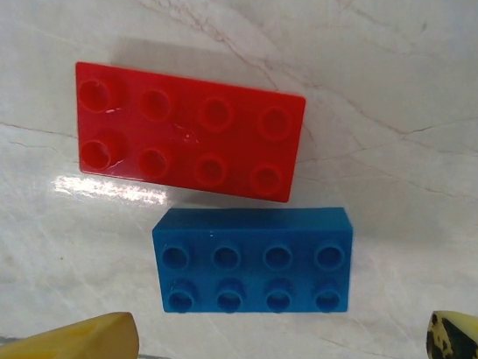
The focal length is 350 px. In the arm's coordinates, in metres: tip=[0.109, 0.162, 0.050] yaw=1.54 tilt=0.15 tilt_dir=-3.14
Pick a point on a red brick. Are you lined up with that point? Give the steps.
Red brick: pixel (188, 133)
Where the gripper would land: (281, 289)
Gap right in the picture ≈ -0.026 m
Gap up in the picture ≈ 0.050 m
Picture right, in the arm's axes = (cos(yaw), sin(yaw)) = (cos(1.54), sin(1.54)) = (0.031, 1.000)
Picture up, in the arm's axes = (-sin(yaw), cos(yaw)) = (-1.000, 0.031)
Move = gap right × picture right + gap up × picture up = -0.026 × (0.031, 1.000) + 0.050 × (-1.000, 0.031) = (-0.051, -0.024) m
New position = tip + move = (0.109, 0.162) + (-0.051, -0.024) = (0.058, 0.138) m
Length of the move = √((-0.051)² + (-0.024)²) = 0.056 m
Lined up (within 0.02 m)? 0.056 ≥ 0.02, so no
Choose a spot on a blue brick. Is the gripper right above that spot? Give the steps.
Blue brick: pixel (252, 260)
Where the gripper would land: (281, 289)
Gap right in the picture ≈ -0.009 m
Gap up in the picture ≈ 0.009 m
Picture right, in the arm's axes = (cos(yaw), sin(yaw)) = (cos(1.54), sin(1.54)) = (0.031, 1.000)
Picture up, in the arm's axes = (-sin(yaw), cos(yaw)) = (-1.000, 0.031)
Move = gap right × picture right + gap up × picture up = -0.009 × (0.031, 1.000) + 0.009 × (-1.000, 0.031) = (-0.009, -0.009) m
New position = tip + move = (0.109, 0.162) + (-0.009, -0.009) = (0.100, 0.153) m
Length of the move = √((-0.009)² + (-0.009)²) = 0.013 m
Lined up (within 0.02 m)? 0.013 < 0.02, so yes
